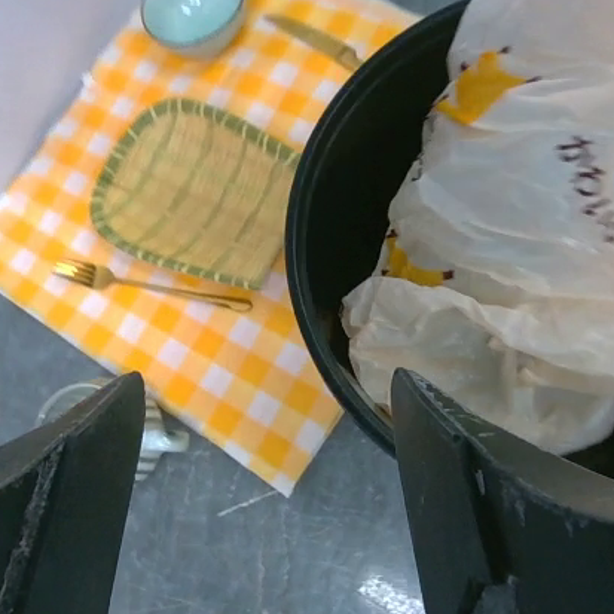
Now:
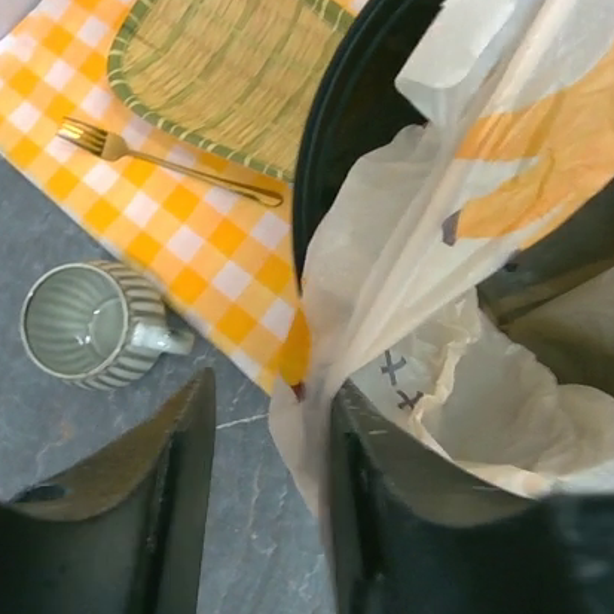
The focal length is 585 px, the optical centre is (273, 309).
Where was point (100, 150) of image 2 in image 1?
[91, 282]
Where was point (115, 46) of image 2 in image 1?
[95, 194]
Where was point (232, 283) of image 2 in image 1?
[217, 382]
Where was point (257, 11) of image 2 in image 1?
[211, 151]
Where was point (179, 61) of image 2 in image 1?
[150, 199]
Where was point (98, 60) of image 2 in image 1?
[82, 206]
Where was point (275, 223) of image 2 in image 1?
[248, 326]
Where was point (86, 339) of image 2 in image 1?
hidden
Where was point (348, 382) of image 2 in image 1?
on the gripper
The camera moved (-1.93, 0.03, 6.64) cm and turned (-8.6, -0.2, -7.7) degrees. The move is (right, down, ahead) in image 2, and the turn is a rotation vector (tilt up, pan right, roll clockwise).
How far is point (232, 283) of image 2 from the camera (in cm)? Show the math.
In image 1: (217, 382)
Lens distortion: small
Corrected for the turn = (217, 382) rotated by (8.6, 0.2, 7.7) degrees = (216, 286)
Shift in x = 216 - 232 = -16 px
Pixels from centre = 216 - 273 = -57 px
Depth = (focal length * move right - pixels from centre * move ahead) / shift = (585 * (-1.93) - (-57) * 6.64) / (-16) = (-1129.05 - (-378.48)) / (-16) = -750.57 / (-16) = 46.9 cm
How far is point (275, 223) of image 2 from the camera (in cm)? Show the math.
In image 1: (248, 326)
Lens distortion: small
Corrected for the turn = (248, 326) rotated by (8.6, 0.2, 7.7) degrees = (254, 235)
Shift in x = 254 - 275 = -21 px
Pixels from centre = 254 - 273 = -19 px
Depth = (focal length * move right - pixels from centre * move ahead) / shift = (585 * (-1.93) - (-19) * 6.64) / (-21) = (-1129.05 - (-126.16)) / (-21) = -1002.89 / (-21) = 47.8 cm
